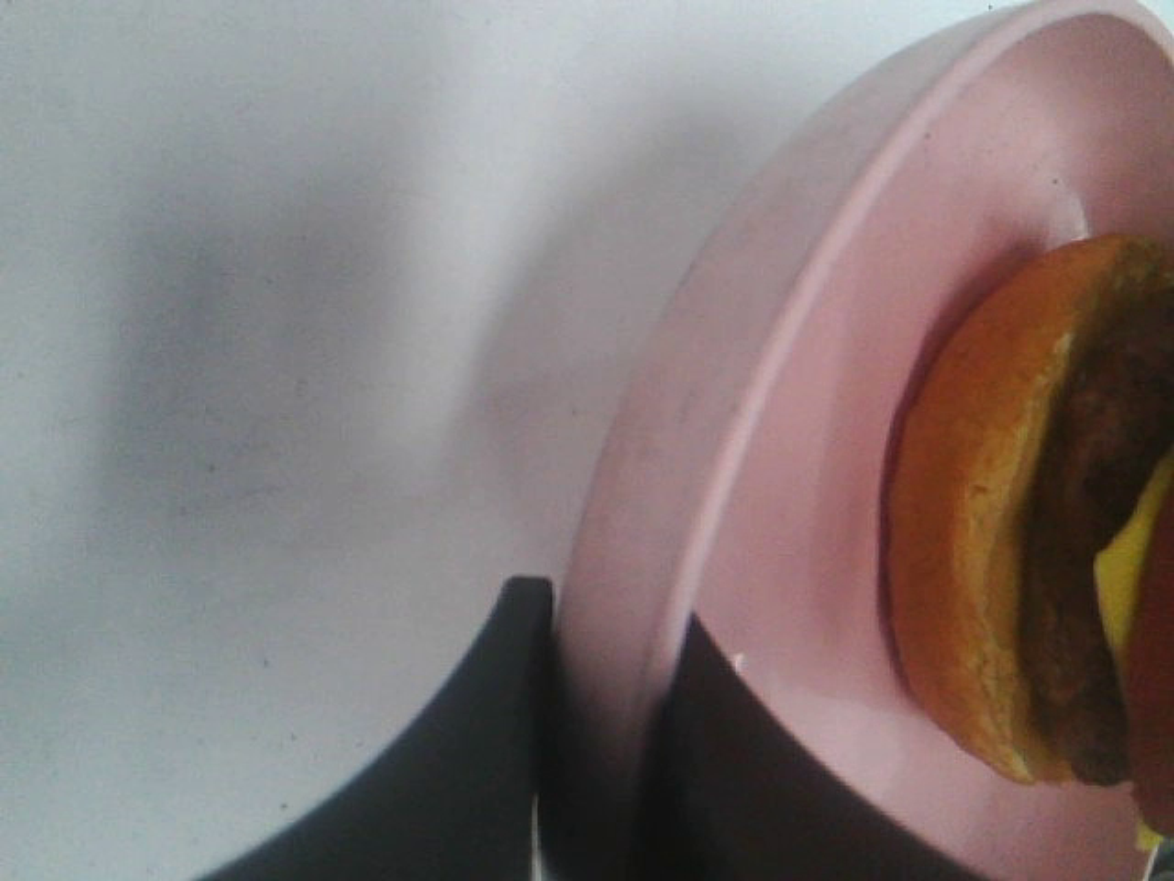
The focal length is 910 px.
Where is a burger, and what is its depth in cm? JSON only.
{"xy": [1028, 533], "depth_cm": 13.9}
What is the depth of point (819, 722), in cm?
14.6
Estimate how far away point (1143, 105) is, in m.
0.142
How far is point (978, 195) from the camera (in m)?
0.146
